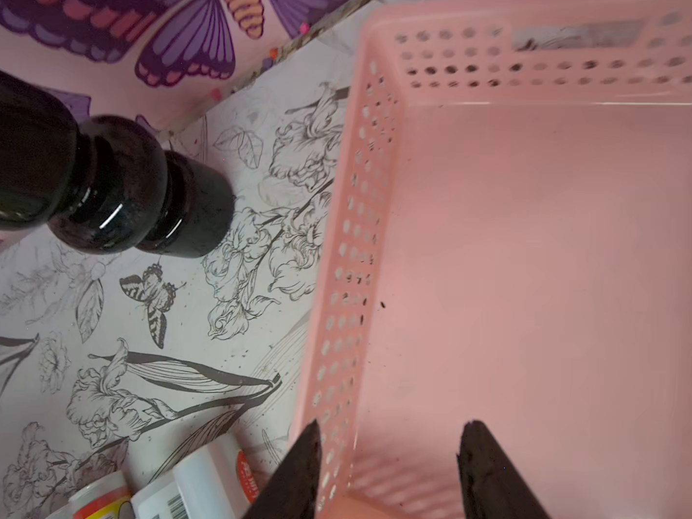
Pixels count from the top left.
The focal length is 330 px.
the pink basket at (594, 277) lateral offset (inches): right 5
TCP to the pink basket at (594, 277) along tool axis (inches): 5
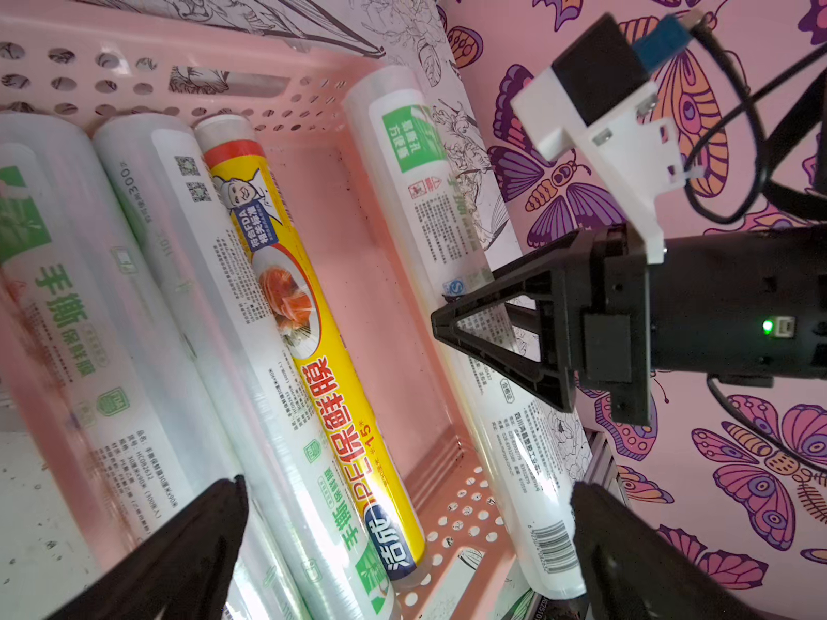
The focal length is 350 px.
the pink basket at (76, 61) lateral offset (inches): left 5
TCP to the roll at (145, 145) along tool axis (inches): 5
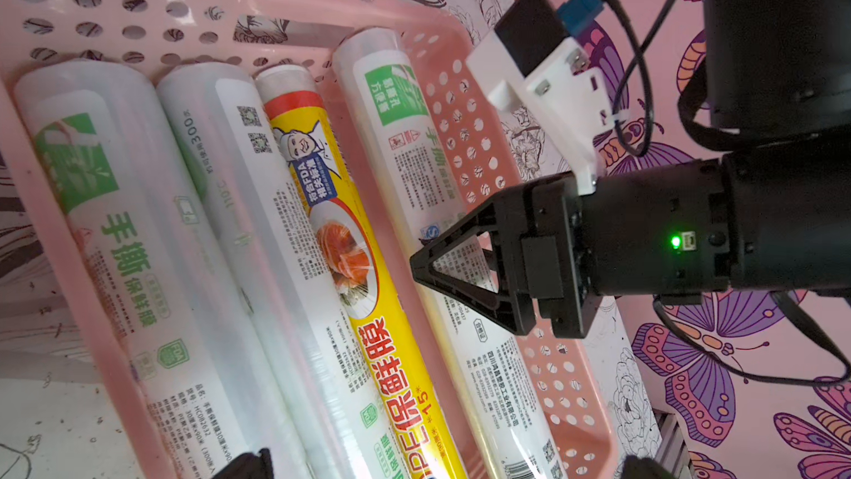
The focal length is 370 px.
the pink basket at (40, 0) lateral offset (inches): left 6
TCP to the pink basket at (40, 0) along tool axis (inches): 4
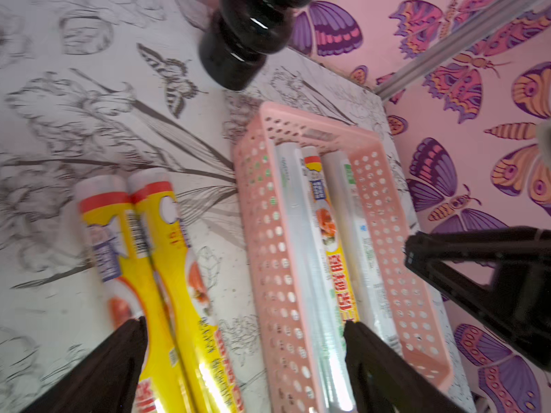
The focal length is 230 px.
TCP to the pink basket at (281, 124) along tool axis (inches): 9
